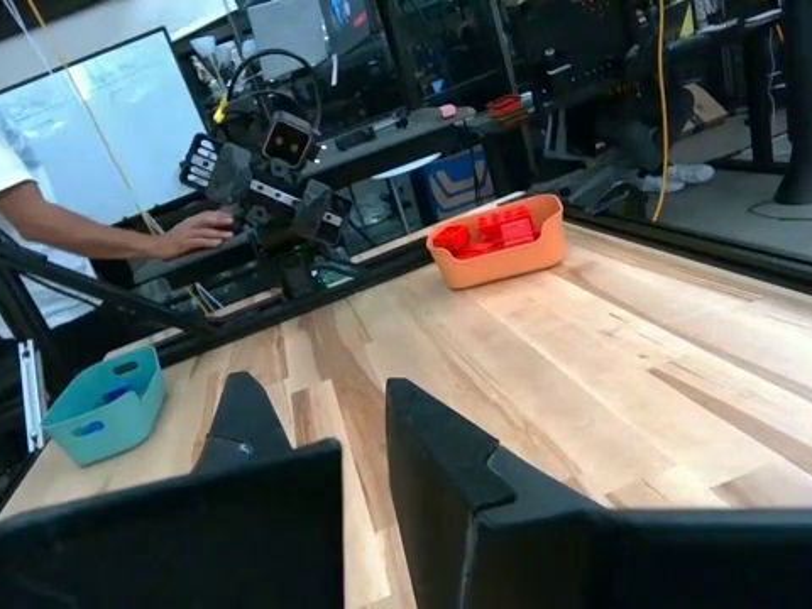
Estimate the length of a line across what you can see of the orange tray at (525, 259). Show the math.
Physical size ≈ 14.0 cm
Edge pixels: (435, 258), (561, 227)
Apparent size = sqrt((561 - 435)^2 + (258 - 227)^2) = 130 px
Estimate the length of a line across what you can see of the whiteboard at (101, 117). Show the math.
Physical size ≈ 85.7 cm
Edge pixels: (79, 61), (138, 208)
Apparent size = sqrt((138 - 79)^2 + (208 - 61)^2) = 158 px
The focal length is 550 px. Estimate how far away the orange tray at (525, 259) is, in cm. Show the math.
Distance = focal length * physical size / apparent size = 550 * 14.0 / 130 = 59.2 cm
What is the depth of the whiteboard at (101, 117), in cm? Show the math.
Distance = focal length * physical size / apparent size = 550 * 85.7 / 158 = 298.3 cm
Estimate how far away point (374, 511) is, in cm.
36.5
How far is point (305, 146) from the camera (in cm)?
60.8
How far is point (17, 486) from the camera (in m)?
0.59
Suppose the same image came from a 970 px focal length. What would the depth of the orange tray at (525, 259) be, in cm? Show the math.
Distance = focal length * physical size / apparent size = 970 * 14.0 / 130 = 104.5 cm
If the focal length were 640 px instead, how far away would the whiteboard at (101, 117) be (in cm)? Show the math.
Distance = focal length * physical size / apparent size = 640 * 85.7 / 158 = 347.1 cm
